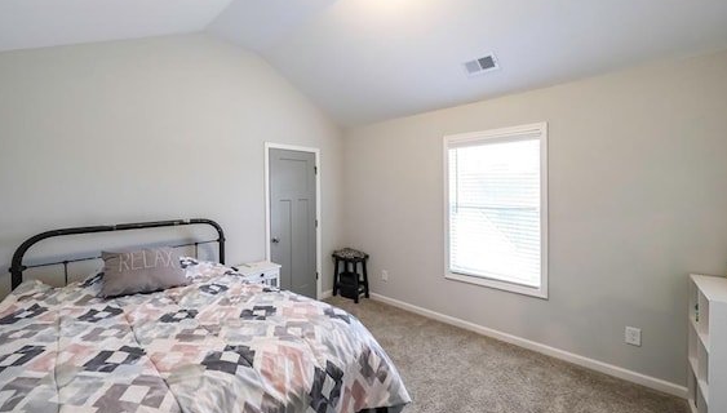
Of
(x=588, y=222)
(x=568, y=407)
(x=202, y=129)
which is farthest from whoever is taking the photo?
(x=202, y=129)

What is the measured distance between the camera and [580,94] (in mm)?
2574

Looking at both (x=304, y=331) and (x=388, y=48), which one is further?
(x=388, y=48)

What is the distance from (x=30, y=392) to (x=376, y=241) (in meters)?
3.36

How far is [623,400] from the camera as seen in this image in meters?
2.21

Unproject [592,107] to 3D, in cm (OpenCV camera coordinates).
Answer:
(176, -76, 253)

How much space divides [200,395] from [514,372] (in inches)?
90.9

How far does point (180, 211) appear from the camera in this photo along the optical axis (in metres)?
3.08

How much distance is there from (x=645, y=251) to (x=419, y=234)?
1.97 metres

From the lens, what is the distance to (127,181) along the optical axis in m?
2.75

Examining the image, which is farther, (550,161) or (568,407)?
(550,161)

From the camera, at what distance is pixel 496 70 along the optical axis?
271 cm

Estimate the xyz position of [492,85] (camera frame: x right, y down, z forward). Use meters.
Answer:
(1.14, -1.07, 2.90)

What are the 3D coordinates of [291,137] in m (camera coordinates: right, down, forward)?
(-0.87, -0.83, 3.94)

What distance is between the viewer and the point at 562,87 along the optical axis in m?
2.66

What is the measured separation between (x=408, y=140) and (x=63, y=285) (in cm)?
334

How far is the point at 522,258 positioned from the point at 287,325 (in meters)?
2.26

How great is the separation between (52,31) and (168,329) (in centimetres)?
211

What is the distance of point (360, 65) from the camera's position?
126 inches

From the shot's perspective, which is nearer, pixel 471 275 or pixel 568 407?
pixel 568 407

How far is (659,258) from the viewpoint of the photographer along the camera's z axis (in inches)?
90.7

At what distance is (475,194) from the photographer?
3.29 m

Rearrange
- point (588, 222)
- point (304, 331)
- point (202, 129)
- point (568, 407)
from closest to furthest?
point (304, 331) < point (568, 407) < point (588, 222) < point (202, 129)
